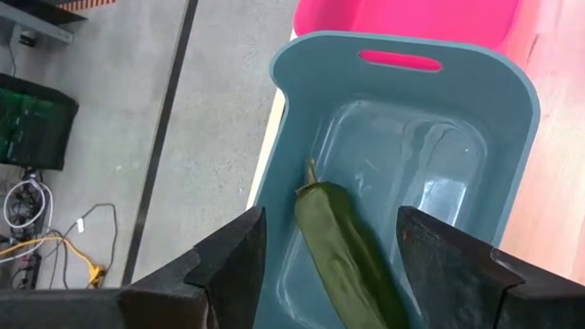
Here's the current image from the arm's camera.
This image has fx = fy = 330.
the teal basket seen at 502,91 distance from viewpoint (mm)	151
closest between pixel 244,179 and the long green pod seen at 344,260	long green pod seen at 344,260
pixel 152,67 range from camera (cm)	174.9
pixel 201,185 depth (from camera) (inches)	57.2
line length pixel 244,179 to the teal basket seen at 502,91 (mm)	1223
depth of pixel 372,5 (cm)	26.2
